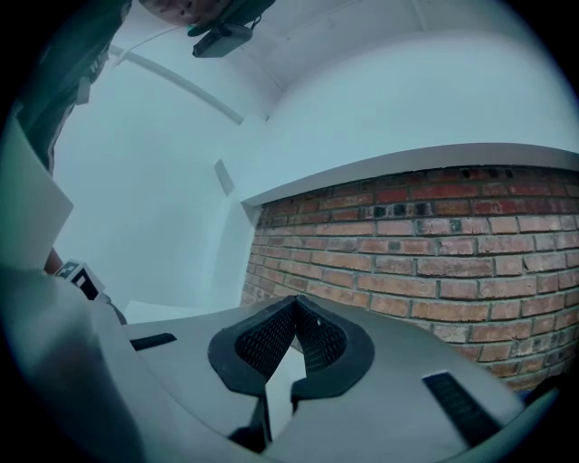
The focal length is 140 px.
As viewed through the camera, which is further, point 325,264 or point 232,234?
point 232,234

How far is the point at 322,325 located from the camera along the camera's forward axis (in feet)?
0.24

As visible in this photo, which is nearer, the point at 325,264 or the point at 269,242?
the point at 325,264

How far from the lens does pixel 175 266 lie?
62.6 cm

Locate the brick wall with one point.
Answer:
[434,245]

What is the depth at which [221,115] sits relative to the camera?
859 mm

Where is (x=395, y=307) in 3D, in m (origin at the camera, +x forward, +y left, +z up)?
(0.294, -0.285, -0.209)

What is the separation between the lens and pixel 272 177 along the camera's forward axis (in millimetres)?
636

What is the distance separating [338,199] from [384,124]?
1.027 feet

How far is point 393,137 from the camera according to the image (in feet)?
0.95

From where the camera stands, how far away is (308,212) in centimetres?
61.7

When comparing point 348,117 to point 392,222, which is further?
point 348,117

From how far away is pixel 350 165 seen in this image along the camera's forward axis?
0.38m

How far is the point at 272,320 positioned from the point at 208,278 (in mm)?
809

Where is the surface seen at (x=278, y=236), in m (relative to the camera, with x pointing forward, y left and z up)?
(0.710, 0.073, -0.028)

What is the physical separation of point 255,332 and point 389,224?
45.2 cm

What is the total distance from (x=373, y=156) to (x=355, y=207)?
0.19 metres

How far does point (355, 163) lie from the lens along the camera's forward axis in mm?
366
